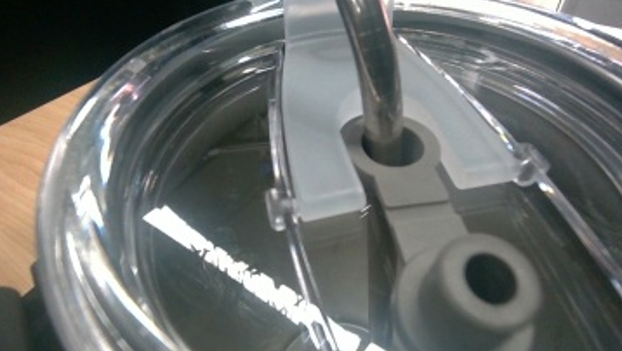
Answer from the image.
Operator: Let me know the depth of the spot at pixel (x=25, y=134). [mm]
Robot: 444 millimetres
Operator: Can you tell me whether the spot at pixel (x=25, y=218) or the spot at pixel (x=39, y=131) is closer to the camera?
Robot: The spot at pixel (x=25, y=218)
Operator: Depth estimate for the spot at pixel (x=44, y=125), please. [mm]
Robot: 455 millimetres
